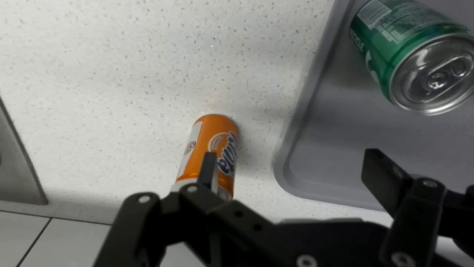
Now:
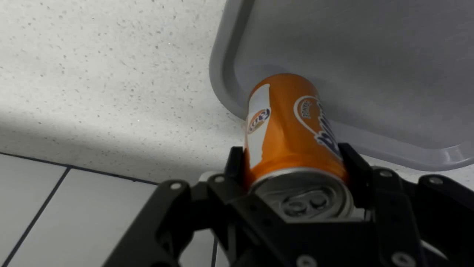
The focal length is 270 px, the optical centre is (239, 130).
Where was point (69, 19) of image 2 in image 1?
[183, 147]
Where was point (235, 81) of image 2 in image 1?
[290, 172]
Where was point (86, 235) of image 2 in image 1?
out of view
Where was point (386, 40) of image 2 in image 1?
[393, 142]
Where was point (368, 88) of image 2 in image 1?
hidden
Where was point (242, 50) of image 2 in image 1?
[294, 155]
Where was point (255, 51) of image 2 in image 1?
[303, 155]
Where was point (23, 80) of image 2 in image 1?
[147, 181]
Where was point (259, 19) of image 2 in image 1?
[305, 139]
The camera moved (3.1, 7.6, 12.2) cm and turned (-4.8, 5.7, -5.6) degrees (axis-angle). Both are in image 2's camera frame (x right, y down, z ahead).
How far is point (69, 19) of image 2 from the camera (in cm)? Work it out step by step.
Same point in image 1: (183, 147)
Lens distortion: small
Without the rotation = (183, 147) rotated by (4.8, -5.7, 5.6) degrees = (154, 118)
Shift in y = 118 - 19 = 99 px
Pixels from centre = 118 - 130 = -12 px
Depth = (focal length * move down - pixels from centre * move ahead) / shift = (270 * 7.6 - (-12) * 12.2) / 99 = (2052 - (-146.4)) / 99 = 2198.4 / 99 = 22.2 cm
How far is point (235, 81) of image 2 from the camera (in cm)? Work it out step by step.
Same point in image 1: (290, 172)
Lens distortion: small
Without the rotation = (290, 172) rotated by (4.8, -5.7, 5.6) degrees = (259, 152)
Shift in y = 152 - 81 = 71 px
Pixels from centre = 152 - 130 = 22 px
Depth = (focal length * move down - pixels from centre * move ahead) / shift = (270 * 7.6 - 22 * 12.2) / 71 = (2052 - 268.4) / 71 = 1783.6 / 71 = 25.1 cm
